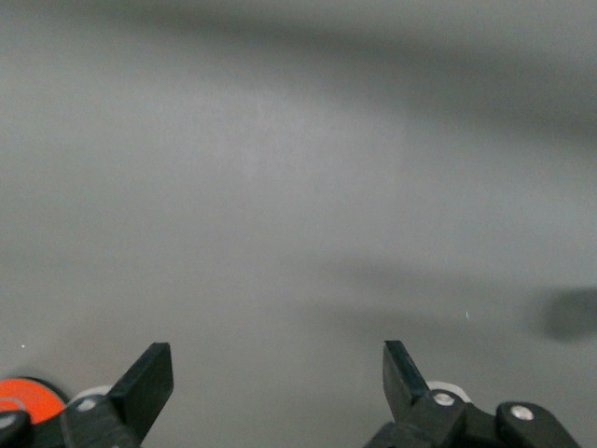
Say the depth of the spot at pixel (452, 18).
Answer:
The camera is 48.2cm from the spot at pixel (452, 18).
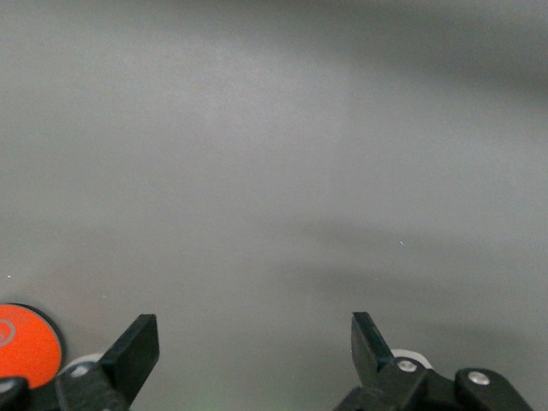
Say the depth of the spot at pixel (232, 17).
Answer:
The camera is 51.0cm from the spot at pixel (232, 17).
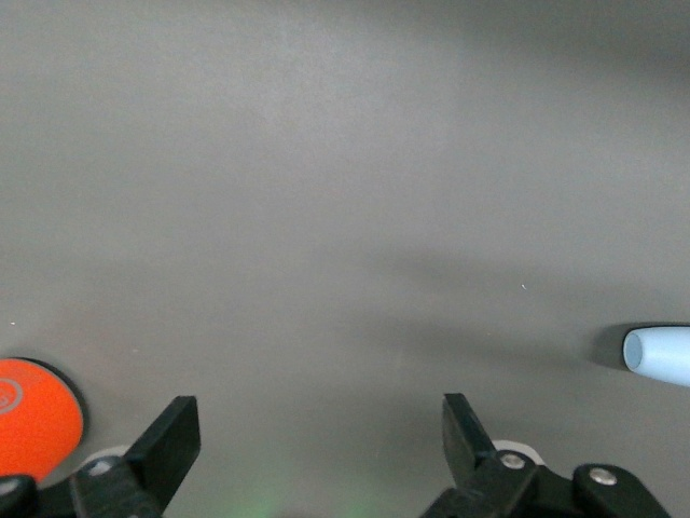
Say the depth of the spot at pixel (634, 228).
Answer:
The camera is 50.9cm from the spot at pixel (634, 228).
